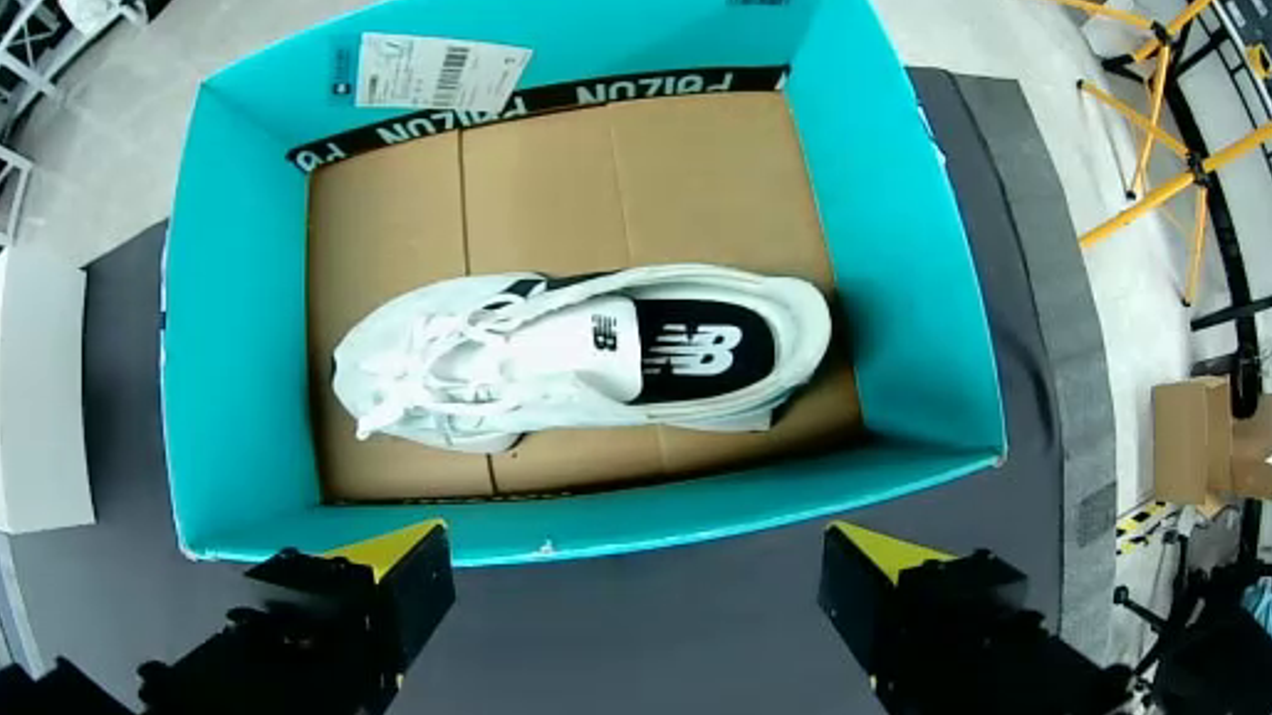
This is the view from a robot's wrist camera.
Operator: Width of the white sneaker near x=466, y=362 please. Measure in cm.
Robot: 7.3 cm
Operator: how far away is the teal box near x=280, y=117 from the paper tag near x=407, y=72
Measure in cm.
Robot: 10.5 cm
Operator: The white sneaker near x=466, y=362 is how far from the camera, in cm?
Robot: 25.7 cm
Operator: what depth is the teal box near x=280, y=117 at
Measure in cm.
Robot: 27.8 cm
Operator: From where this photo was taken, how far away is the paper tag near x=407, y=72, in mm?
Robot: 277 mm
